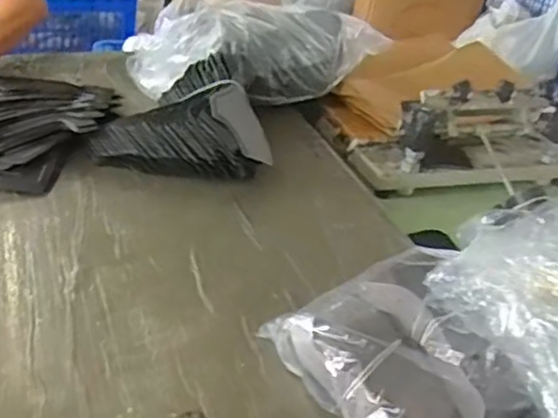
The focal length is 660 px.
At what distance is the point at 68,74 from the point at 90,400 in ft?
2.31

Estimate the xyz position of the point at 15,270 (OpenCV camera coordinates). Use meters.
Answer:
(-0.285, 0.067, 0.690)

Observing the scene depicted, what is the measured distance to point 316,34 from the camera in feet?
3.47

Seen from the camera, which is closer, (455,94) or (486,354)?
(486,354)

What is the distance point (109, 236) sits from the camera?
0.76m

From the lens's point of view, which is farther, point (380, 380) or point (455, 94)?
point (455, 94)

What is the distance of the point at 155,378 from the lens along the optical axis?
0.60 meters

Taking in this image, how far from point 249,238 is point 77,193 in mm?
229

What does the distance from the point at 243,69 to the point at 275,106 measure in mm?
104

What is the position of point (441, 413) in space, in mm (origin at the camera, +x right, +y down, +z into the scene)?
(130, 164, 540)

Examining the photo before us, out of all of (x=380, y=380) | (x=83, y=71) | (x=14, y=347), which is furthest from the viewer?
(x=83, y=71)

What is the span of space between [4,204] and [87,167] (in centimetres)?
12.5

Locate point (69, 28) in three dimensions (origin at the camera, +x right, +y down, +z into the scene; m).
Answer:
(-0.725, -0.626, 2.214)

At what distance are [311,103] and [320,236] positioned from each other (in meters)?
0.36

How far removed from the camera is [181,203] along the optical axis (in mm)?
843

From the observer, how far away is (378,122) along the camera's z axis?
1119 mm

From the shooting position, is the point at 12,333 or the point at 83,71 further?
the point at 83,71

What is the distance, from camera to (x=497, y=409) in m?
0.54

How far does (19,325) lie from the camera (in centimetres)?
62.9

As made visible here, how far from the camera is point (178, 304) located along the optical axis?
2.257ft

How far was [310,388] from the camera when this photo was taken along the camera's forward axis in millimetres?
607

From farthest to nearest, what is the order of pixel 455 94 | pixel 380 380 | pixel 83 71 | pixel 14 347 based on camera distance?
pixel 83 71 > pixel 455 94 > pixel 14 347 > pixel 380 380
